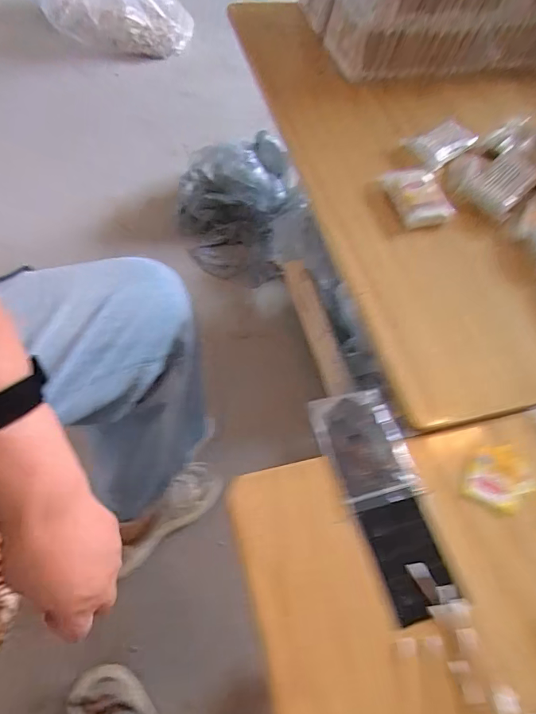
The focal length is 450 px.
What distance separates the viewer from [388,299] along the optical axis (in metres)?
0.558

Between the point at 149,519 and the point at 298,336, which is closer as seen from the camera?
the point at 149,519

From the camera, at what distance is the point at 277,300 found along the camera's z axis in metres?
1.095

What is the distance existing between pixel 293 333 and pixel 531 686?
79.8cm

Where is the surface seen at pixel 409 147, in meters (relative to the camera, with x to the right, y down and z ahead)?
(0.188, -0.279, 0.603)

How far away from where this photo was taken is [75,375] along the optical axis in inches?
17.47

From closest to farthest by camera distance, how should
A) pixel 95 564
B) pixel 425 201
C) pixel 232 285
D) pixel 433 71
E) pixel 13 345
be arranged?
1. pixel 13 345
2. pixel 95 564
3. pixel 425 201
4. pixel 433 71
5. pixel 232 285

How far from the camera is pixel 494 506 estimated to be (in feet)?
1.252

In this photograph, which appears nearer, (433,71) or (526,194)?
(526,194)

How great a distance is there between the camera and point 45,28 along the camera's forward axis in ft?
5.453

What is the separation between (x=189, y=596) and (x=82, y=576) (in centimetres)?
56.0

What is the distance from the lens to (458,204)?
21.46 inches

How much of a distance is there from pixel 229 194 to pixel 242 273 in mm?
205

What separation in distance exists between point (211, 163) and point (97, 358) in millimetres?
847

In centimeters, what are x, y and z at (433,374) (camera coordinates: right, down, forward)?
(20.2, 2.1, 55.2)

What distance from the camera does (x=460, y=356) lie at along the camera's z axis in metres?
0.540

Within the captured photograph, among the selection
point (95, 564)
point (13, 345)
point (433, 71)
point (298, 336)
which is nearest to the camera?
point (13, 345)

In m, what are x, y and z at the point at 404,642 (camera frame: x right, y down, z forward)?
(0.098, 0.204, 0.325)

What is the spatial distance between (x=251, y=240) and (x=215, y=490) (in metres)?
0.688

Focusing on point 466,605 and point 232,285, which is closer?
point 466,605

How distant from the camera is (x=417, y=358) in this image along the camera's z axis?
0.557 m

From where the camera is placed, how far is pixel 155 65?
5.266ft

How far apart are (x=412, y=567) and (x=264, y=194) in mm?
1013
